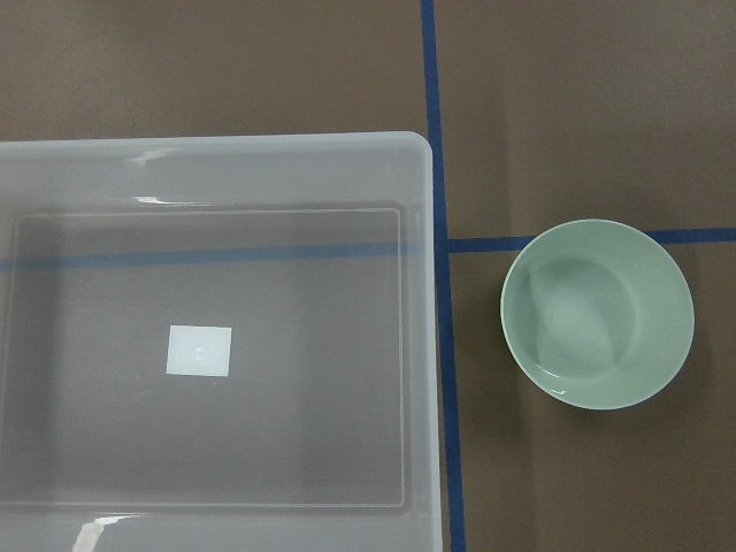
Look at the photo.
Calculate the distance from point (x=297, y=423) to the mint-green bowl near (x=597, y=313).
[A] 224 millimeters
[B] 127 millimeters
[A] 224 millimeters
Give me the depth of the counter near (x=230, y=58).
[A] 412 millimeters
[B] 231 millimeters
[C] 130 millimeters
[A] 412 millimeters
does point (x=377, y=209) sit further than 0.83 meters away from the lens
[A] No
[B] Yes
[A] No
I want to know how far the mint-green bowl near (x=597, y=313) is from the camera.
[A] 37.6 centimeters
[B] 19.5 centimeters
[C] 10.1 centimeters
[A] 37.6 centimeters
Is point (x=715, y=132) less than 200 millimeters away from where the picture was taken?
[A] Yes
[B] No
[B] No
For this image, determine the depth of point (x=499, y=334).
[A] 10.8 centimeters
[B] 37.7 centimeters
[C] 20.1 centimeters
[B] 37.7 centimeters
